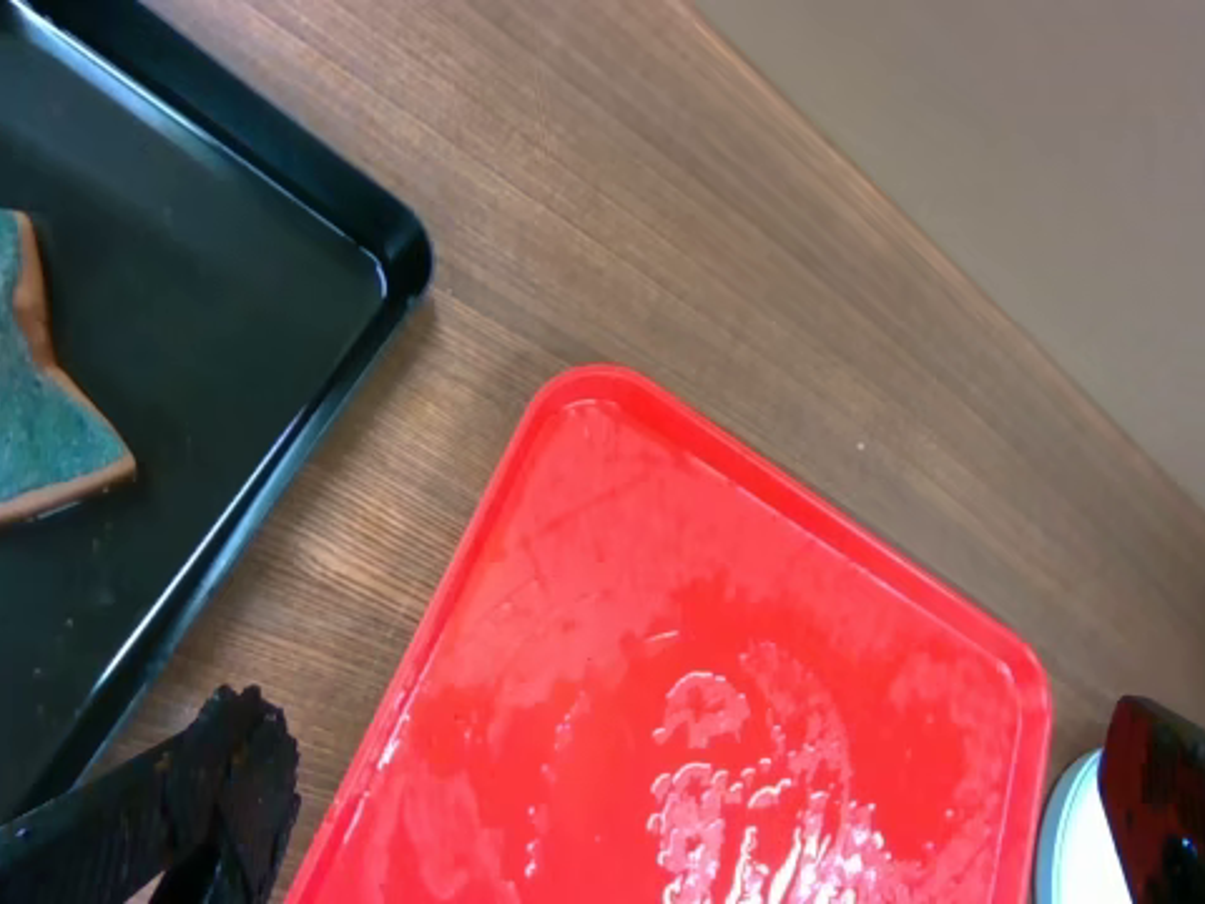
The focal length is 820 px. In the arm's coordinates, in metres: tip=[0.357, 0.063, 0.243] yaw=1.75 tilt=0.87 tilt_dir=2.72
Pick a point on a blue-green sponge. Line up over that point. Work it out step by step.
Blue-green sponge: at (18, 448)
Going straight down, the gripper lands at: (307, 669)
Offset right in the picture ~ -0.092 m
Offset up in the picture ~ 0.065 m
Picture right, in the arm's axes = (cos(yaw), sin(yaw)) = (cos(1.75), sin(1.75)) = (-0.178, 0.984)
Picture up, in the arm's axes = (-sin(yaw), cos(yaw)) = (-0.984, -0.178)
Move = offset right * picture right + offset up * picture up = -0.092 * (-0.178, 0.984) + 0.065 * (-0.984, -0.178) = (-0.048, -0.102) m
New position = tip + move = (0.357, 0.063) + (-0.048, -0.102) = (0.309, -0.039) m
Length of the move = sqrt((-0.048)**2 + (-0.102)**2) = 0.113 m
Lined up before the move (within 0.02 m)? 0.113 >= 0.02, so no
